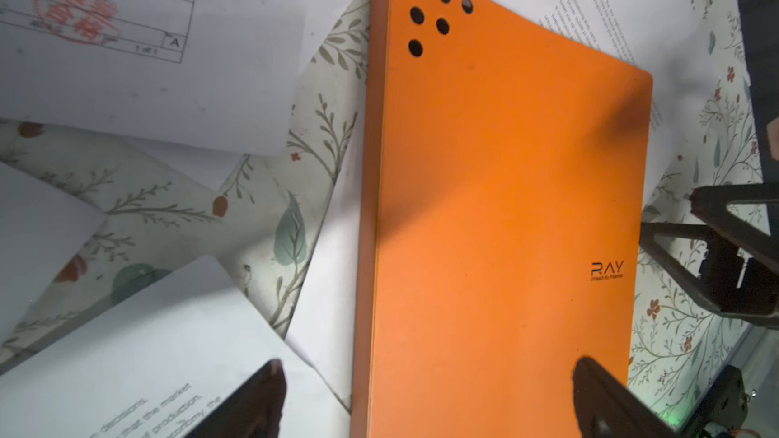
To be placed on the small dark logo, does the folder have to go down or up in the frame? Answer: down
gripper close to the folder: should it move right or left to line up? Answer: right
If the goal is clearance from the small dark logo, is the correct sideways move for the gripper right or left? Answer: left
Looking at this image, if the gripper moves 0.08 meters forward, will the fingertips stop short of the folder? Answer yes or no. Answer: yes
